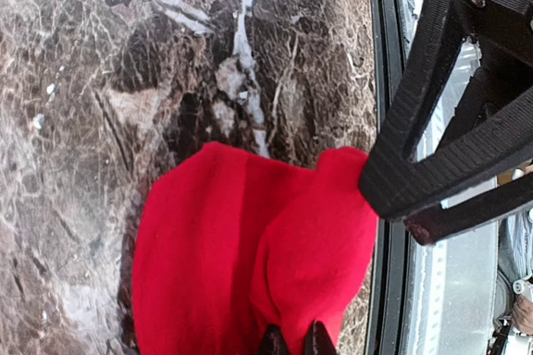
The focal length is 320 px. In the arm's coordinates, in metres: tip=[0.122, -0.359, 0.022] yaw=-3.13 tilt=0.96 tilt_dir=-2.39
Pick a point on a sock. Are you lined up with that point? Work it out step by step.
Sock: pixel (241, 267)
Going straight down, the gripper lands at: (266, 323)
Gap right in the image ≈ -0.017 m
Gap up in the image ≈ 0.022 m
Image right, in the arm's axes = (cos(yaw), sin(yaw)) = (cos(-3.13), sin(-3.13)) = (-1.000, -0.012)
Image up, in the arm's axes = (-sin(yaw), cos(yaw)) = (0.012, -1.000)
Move = gap right × image right + gap up × image up = -0.017 × (-1.000, -0.012) + 0.022 × (0.012, -1.000) = (0.017, -0.022) m
Goal = tip + move = (0.122, -0.359) + (0.017, -0.022) = (0.139, -0.381) m
Distance to move = √(0.017² + (-0.022)²) = 0.028 m
Lined up (within 0.02 m)? 0.028 ≥ 0.02, so no
